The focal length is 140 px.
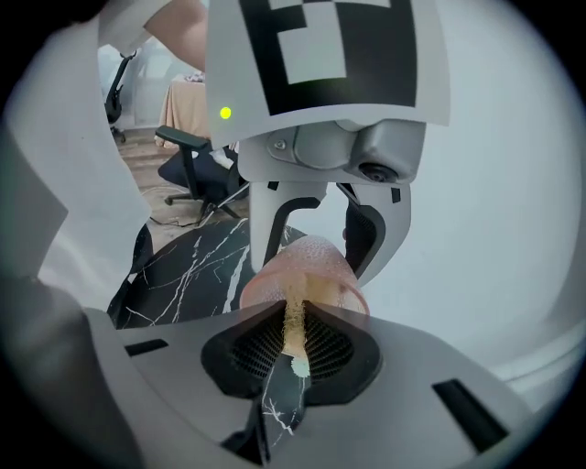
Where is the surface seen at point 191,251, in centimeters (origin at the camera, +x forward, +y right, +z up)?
(30.2, -26.2, -4.5)

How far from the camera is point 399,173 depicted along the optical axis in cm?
5.1

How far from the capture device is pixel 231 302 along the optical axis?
29.7cm

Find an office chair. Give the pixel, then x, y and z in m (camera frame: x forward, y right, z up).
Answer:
[188, 165], at (0.509, -0.496, 0.318)

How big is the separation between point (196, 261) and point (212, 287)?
7.6cm

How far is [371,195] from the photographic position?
91 millimetres

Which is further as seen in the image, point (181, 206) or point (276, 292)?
point (181, 206)

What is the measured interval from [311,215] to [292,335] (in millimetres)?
831

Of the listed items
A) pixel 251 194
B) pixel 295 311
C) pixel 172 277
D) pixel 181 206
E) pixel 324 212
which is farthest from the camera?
pixel 181 206

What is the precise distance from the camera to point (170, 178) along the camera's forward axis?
595mm

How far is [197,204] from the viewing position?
986 millimetres

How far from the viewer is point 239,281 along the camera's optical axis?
1.095ft

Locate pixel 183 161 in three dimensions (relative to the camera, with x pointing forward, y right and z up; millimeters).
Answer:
(485, -506, 328)

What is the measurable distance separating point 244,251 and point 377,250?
1.155 feet

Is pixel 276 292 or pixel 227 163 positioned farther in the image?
pixel 227 163

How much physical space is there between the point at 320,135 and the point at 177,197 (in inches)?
49.65

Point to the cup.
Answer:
(315, 271)

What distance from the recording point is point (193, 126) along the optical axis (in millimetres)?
1118

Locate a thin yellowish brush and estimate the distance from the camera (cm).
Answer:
(295,321), 7.9 cm

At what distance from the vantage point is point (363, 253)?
0.113 metres
